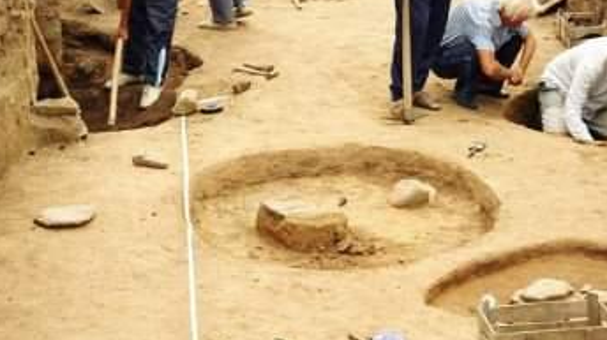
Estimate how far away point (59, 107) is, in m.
9.836
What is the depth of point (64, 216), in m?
8.422
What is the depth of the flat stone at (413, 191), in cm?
935.2
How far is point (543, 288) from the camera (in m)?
6.988
